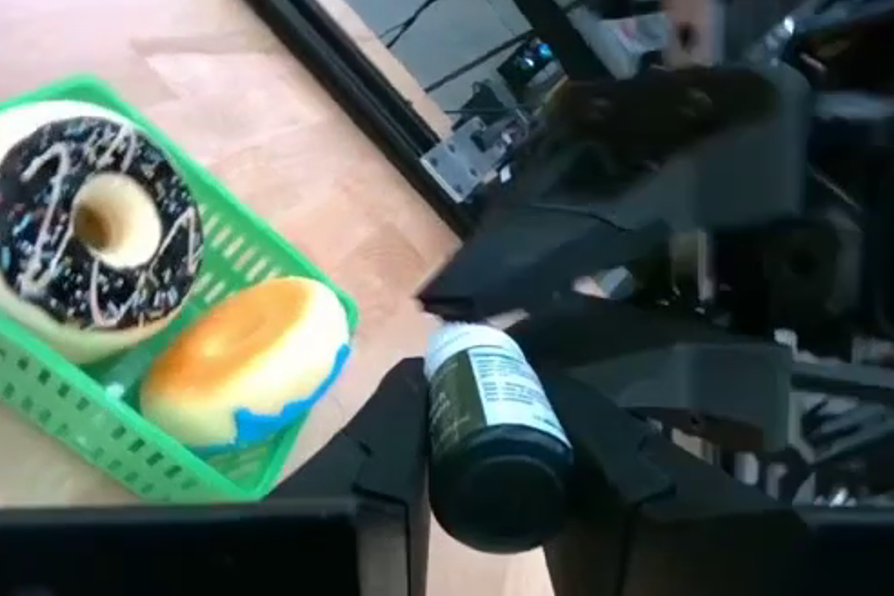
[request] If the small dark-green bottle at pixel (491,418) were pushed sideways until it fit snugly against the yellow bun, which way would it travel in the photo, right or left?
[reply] Left
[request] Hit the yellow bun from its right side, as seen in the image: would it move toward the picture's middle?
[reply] No
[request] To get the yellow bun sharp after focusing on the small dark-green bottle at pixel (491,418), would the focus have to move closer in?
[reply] No
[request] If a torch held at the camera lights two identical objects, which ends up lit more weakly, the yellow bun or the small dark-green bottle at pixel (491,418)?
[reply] The yellow bun
